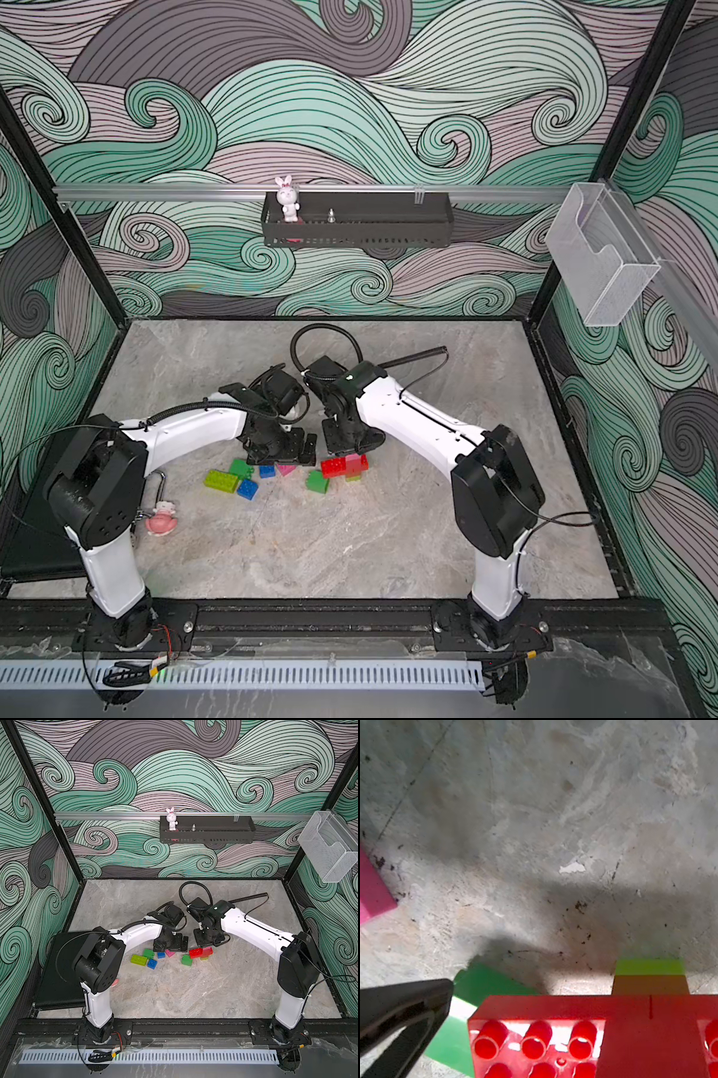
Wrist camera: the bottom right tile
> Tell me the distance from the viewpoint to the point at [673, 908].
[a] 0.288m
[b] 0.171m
b
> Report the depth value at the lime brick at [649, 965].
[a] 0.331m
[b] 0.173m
b
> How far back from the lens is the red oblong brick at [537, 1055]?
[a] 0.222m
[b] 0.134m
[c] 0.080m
b
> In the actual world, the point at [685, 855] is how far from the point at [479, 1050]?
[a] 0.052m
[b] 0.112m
b
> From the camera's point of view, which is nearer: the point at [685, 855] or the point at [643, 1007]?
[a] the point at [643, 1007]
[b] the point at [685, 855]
a
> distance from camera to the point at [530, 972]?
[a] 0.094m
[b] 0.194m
b
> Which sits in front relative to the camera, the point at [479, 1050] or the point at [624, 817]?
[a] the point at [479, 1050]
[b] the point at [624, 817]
a
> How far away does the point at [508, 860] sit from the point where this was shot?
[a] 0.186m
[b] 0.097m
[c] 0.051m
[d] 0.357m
a
